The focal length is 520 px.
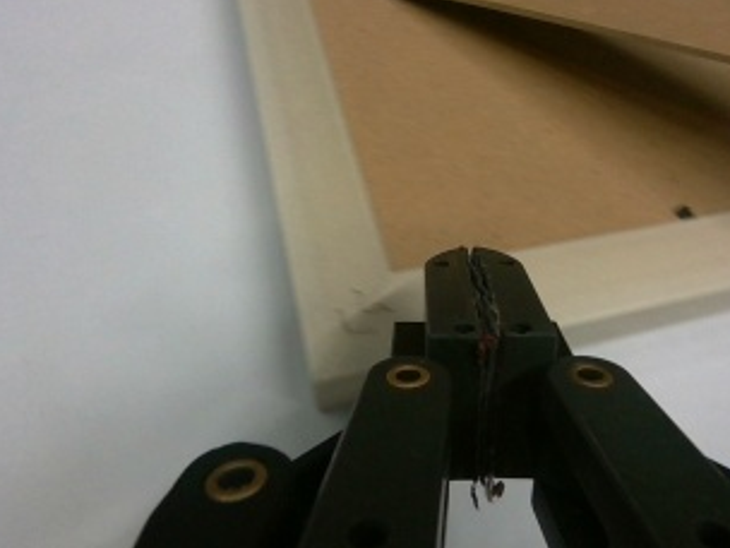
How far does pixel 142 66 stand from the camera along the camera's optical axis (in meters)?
0.189

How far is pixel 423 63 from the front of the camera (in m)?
0.189

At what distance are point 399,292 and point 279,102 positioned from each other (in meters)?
0.079

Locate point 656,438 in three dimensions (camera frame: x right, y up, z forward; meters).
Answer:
(0.034, -0.019, 0.057)

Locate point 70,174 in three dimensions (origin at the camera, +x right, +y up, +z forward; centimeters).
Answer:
(-8.6, 2.9, 16.3)

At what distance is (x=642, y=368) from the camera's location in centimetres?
13.4

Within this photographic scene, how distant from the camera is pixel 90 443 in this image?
123 millimetres

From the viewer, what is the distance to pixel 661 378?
133 millimetres

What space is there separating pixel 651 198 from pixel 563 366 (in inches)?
4.41

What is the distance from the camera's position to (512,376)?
3.01 inches

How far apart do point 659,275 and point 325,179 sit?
8.9cm

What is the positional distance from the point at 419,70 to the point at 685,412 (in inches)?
5.51

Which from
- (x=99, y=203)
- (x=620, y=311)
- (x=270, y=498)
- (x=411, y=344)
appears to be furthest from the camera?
(x=99, y=203)

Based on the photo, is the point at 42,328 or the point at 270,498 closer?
the point at 270,498

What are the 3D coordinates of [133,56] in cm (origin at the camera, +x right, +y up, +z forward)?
(-8.0, 7.6, 19.1)

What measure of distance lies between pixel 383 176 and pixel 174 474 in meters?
0.097

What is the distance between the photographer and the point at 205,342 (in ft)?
0.448

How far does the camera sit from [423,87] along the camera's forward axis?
18.2 cm

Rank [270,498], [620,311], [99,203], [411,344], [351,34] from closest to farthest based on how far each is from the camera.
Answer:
[270,498]
[411,344]
[620,311]
[99,203]
[351,34]

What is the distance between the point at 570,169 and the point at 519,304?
0.317 ft

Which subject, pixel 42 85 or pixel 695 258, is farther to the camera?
pixel 42 85

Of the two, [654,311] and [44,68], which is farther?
[44,68]

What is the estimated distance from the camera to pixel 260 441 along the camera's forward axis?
0.124 metres
